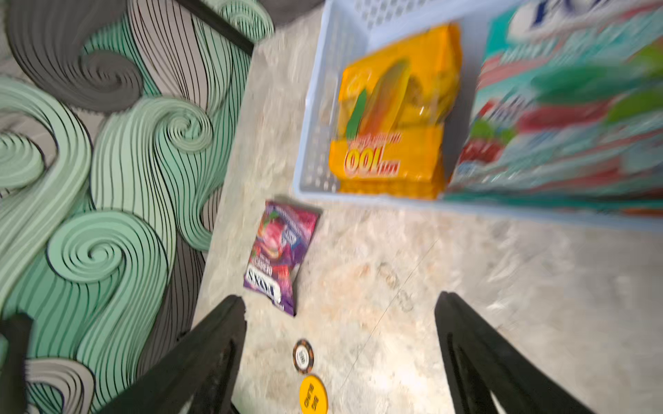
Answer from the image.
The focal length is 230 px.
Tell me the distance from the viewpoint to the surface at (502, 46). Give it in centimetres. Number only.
19.0
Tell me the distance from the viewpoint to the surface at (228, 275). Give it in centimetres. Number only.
46.7
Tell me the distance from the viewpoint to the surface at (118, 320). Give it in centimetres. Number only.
51.1
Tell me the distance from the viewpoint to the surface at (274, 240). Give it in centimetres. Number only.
40.1
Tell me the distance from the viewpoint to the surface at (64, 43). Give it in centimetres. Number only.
43.8
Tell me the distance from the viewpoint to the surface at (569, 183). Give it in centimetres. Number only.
14.9
